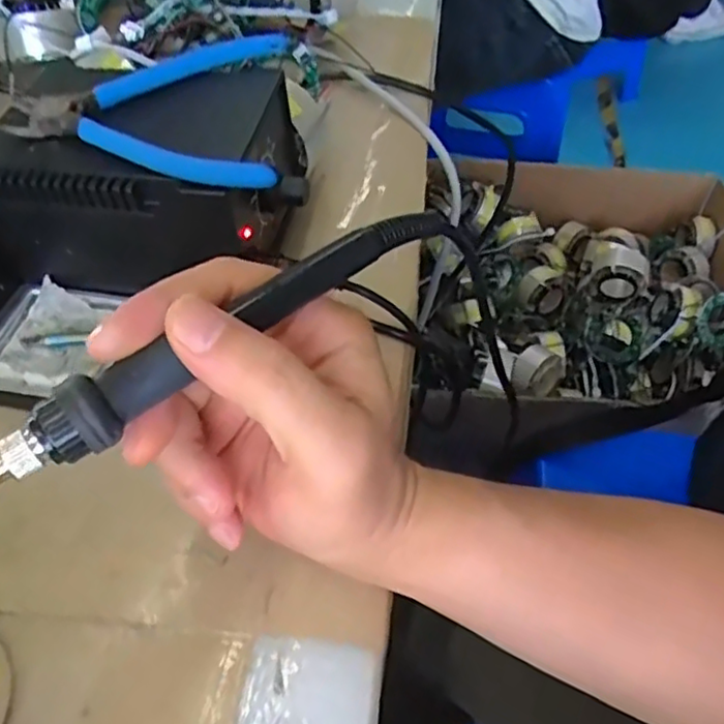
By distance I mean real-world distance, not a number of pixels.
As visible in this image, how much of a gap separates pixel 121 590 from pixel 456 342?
0.632m

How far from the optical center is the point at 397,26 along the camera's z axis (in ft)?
1.939

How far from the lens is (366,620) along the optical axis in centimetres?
27.2

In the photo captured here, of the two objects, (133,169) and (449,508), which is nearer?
(449,508)

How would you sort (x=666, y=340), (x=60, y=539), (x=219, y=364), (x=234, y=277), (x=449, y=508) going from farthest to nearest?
(x=666, y=340)
(x=60, y=539)
(x=449, y=508)
(x=234, y=277)
(x=219, y=364)

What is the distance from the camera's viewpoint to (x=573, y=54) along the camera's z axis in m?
1.024

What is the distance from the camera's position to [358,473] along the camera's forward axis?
8.01 inches

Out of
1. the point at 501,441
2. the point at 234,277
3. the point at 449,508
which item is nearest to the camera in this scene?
the point at 234,277

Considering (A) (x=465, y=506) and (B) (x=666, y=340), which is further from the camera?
(B) (x=666, y=340)

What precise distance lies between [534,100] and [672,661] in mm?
1046

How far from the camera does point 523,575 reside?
0.260 meters

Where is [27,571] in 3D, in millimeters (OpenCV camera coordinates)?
(-138, 87, 279)

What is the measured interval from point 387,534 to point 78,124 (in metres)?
0.239

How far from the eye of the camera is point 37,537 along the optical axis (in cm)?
28.7

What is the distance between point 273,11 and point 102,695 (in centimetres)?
45.6

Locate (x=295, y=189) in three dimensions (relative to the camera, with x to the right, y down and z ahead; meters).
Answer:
(-0.035, -0.091, 0.356)

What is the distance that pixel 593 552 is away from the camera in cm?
26.9

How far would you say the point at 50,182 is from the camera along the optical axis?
313 millimetres

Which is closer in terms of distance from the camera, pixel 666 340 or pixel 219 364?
pixel 219 364

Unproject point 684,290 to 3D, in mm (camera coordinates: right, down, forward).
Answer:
(405, -90, 849)

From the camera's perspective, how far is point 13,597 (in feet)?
0.896

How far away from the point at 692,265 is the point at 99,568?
0.931 m

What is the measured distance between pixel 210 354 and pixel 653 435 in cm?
58.5
